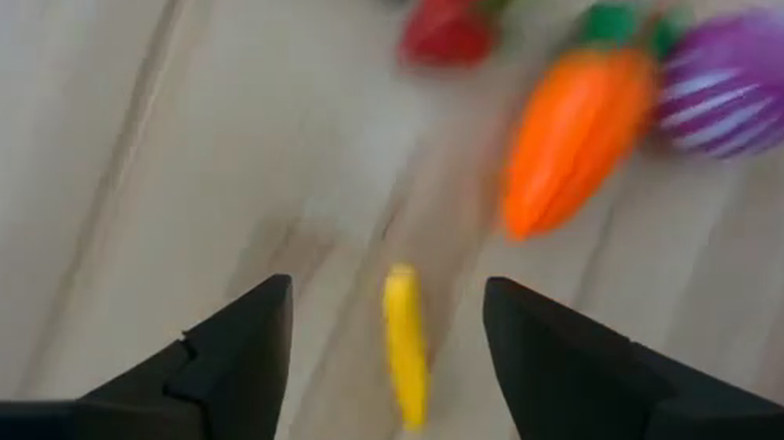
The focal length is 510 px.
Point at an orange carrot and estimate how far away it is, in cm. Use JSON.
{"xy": [570, 160], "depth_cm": 16.1}
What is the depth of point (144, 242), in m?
0.178
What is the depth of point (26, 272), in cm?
16.9
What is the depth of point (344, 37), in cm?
19.1
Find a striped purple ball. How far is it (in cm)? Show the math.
Pixel: (742, 62)
Edges: (733, 155), (752, 11)
Apparent size = √((752 - 733)² + (155 - 11)²) = 145 px
Actual size ≈ 4.8 cm
Depth = focal length × actual size / apparent size = 510 × 4.8 / 145 = 16.9 cm
